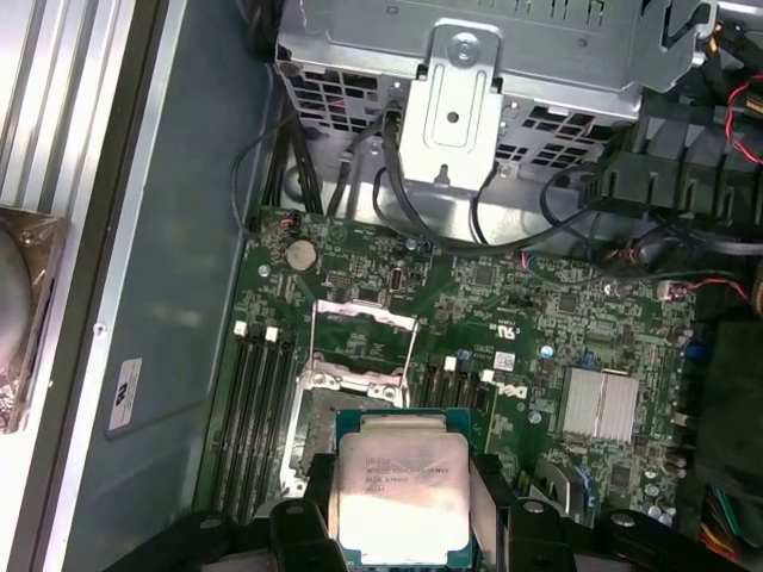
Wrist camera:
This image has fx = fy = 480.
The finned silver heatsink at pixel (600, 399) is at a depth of 30.1 cm.
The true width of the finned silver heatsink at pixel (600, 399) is 4.8 cm.
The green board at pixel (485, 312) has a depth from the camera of 31.5 cm.
